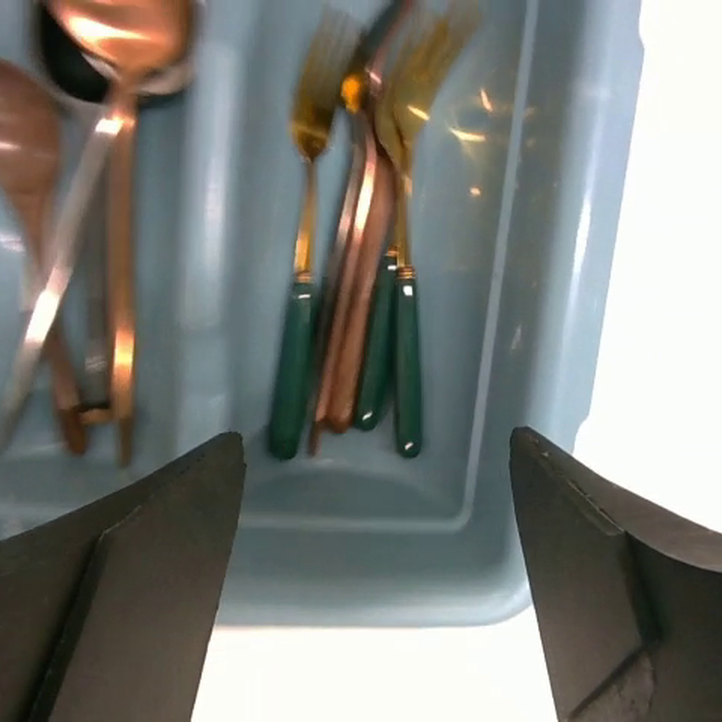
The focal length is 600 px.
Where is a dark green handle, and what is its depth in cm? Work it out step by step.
Position in the image: (289, 412)
Edge pixels: (282, 459), (306, 282)
Size in the image = sqrt((306 - 282)^2 + (459 - 282)^2) = 179 px
True size ≈ 8.2 cm
Distance from the camera = focal length * true size / size in the image = 600 * 8.2 / 179 = 27.5 cm
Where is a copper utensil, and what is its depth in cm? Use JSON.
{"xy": [14, 121], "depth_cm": 22.2}
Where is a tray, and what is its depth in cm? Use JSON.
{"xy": [358, 534], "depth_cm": 24.0}
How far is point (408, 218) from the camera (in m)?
0.269
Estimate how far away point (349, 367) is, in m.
0.274
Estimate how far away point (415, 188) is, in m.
0.268
